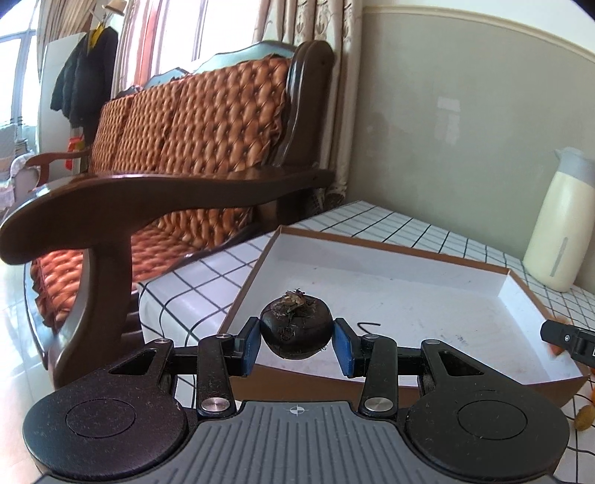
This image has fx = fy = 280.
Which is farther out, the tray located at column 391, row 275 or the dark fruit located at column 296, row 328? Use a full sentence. In terms of distance to the camera, between the tray located at column 391, row 275 and the dark fruit located at column 296, row 328 the larger belongs to the tray.
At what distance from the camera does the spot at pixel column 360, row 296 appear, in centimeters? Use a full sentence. The spot at pixel column 360, row 296 has a depth from the camera of 29.6 cm.
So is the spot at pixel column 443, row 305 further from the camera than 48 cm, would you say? No.
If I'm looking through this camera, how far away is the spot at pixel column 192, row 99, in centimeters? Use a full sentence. The spot at pixel column 192, row 99 appears at a camera distance of 72.4 cm.
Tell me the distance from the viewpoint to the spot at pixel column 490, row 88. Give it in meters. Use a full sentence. The estimated depth of the spot at pixel column 490, row 88 from the camera is 0.422 m.
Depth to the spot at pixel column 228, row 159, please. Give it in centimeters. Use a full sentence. Along the camera's viewing axis, the spot at pixel column 228, row 159 is 62.2 cm out.
